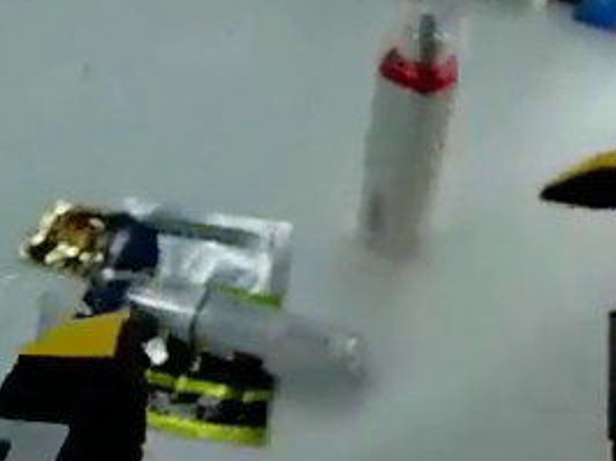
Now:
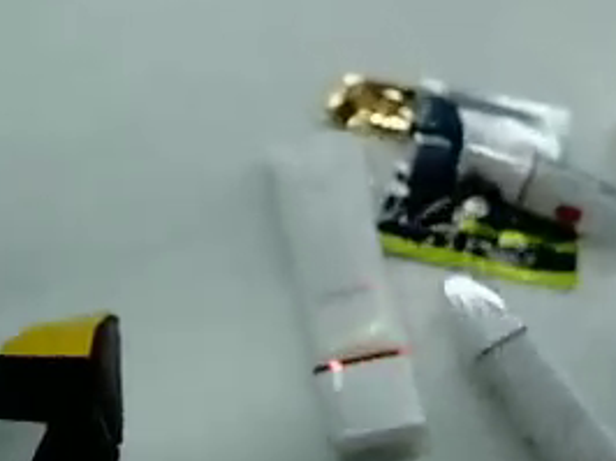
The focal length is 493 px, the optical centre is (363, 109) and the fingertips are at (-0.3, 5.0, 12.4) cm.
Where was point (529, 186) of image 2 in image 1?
[195, 333]
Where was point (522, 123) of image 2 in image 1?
[229, 246]
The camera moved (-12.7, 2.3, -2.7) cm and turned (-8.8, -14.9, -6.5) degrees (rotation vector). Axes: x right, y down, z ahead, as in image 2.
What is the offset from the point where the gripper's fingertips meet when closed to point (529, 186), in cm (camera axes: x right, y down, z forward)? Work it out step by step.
Match in image 1: (195, 333)
Lens distortion: too large to triangulate
Depth: about 26.9 cm
Right of the camera: about 9.5 cm
Down from the camera: about 4.4 cm
From the fingertips = (right, down, depth) - fingertips = (9.5, 4.4, 26.9) - (-0.3, 5.0, 12.4) = (9.8, -0.6, 14.5) cm
If I closed now, would that point be between the fingertips? no
